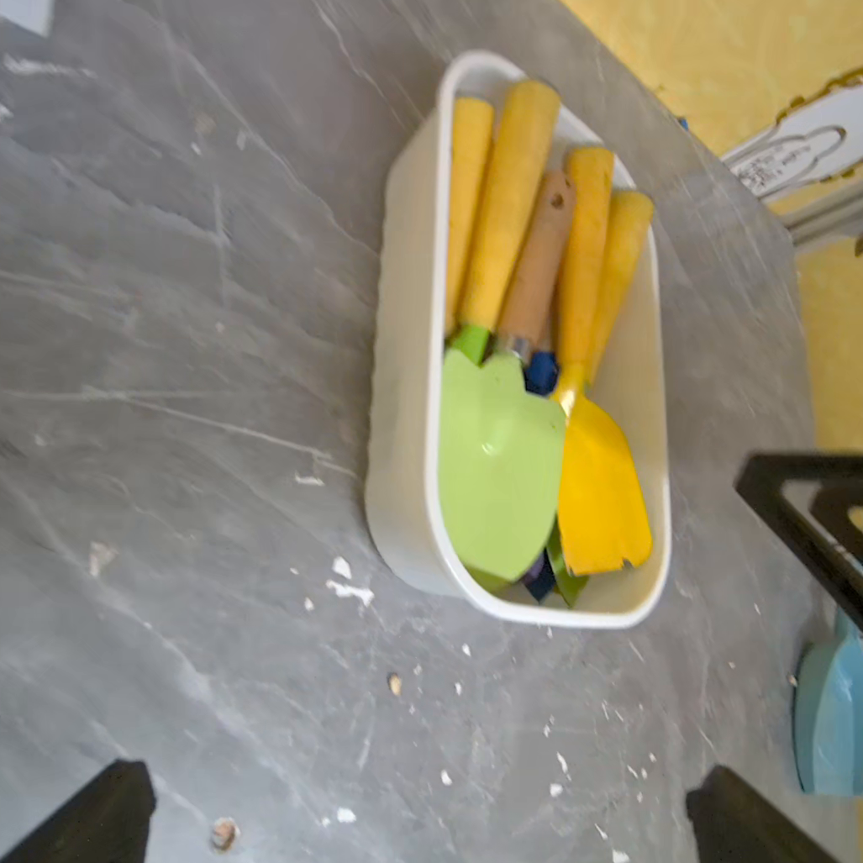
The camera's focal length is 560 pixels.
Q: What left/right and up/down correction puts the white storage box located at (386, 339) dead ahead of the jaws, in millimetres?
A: 8 mm left, 25 mm up
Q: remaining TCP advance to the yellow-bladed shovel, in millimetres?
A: 192 mm
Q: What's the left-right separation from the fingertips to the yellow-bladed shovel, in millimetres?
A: 102 mm right
